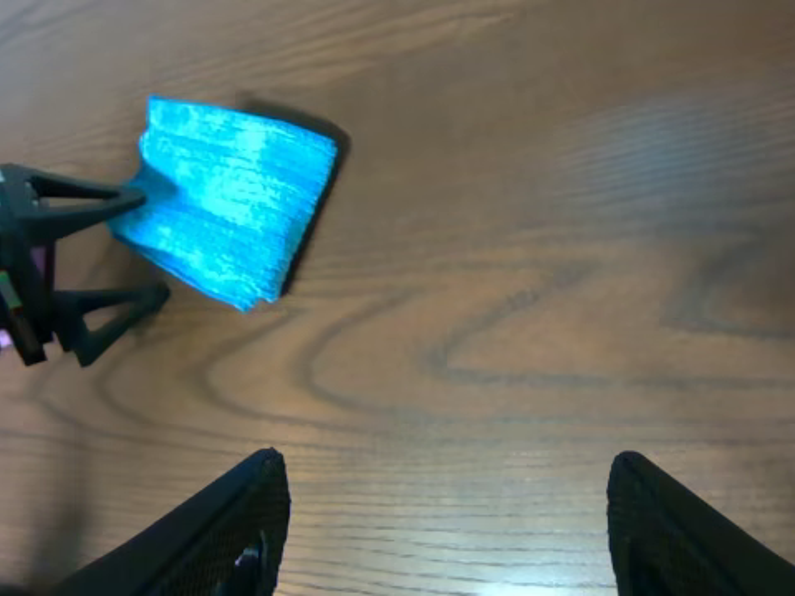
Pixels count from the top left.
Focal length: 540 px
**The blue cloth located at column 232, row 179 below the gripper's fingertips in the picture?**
No.

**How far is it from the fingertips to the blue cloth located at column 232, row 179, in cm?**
32.7 centimetres in a straight line.

